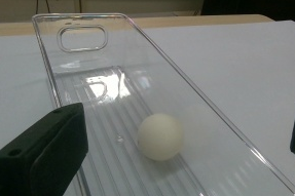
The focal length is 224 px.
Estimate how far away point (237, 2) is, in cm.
138.0
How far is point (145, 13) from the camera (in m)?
1.678
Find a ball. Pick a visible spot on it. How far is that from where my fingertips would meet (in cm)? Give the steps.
Where the fingertips would meet: pixel (185, 112), depth ≈ 11.4 cm
Ball: pixel (160, 137), depth ≈ 18.4 cm
Forward = object depth - fingertip depth = 18.4 - 11.4 = 7.0 cm
Right of the fingertips ≈ -1.4 cm
Down from the fingertips ≈ 2.5 cm
Straight-line distance = sqrt(forward^2 + right^2 + down^2) = sqrt(7.0^2 + (-1.4)^2 + 2.5^2) = 7.6 cm
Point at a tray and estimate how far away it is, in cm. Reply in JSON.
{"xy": [79, 18], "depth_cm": 24.6}
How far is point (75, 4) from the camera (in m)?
1.389
